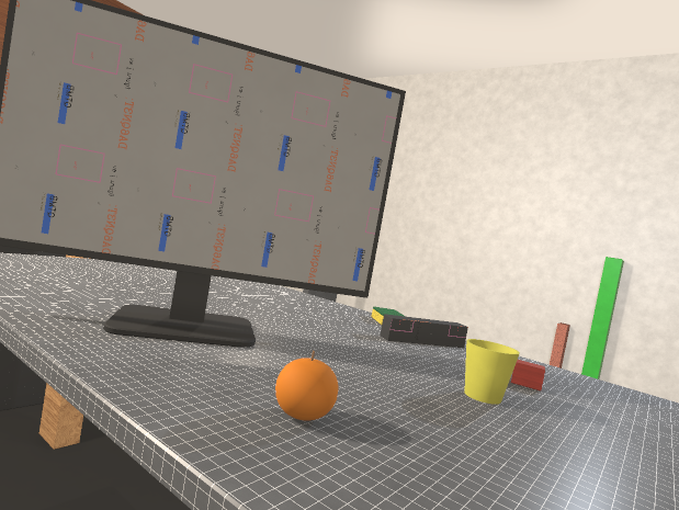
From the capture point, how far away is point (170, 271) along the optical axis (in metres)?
1.322

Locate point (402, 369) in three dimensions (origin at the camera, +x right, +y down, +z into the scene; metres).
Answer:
(0.101, 0.184, 0.710)

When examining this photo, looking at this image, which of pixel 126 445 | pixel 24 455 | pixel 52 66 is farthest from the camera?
pixel 24 455

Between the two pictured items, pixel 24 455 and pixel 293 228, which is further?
pixel 24 455

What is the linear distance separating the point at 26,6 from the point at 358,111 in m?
0.508

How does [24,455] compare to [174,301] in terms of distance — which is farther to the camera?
[24,455]

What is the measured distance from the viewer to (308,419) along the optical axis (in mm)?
438

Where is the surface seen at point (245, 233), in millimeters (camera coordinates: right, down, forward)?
(-158, -37, 733)

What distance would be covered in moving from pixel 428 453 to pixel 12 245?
2.107 ft

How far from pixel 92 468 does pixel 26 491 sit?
0.227m

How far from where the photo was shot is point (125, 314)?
2.299 feet

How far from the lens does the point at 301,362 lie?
0.449 meters

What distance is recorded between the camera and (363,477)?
1.189ft

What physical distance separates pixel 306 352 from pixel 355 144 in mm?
365

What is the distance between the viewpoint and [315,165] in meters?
0.754

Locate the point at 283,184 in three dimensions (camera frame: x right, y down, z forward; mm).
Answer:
(-95, -119, 743)

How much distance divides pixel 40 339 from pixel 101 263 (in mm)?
749

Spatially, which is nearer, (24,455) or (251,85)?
(251,85)

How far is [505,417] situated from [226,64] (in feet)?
2.172

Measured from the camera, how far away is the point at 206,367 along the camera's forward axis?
0.553m

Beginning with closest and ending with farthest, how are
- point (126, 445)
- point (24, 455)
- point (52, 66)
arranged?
point (126, 445)
point (52, 66)
point (24, 455)

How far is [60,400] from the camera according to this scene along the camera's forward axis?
69.68 inches

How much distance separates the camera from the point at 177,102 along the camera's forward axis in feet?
2.256
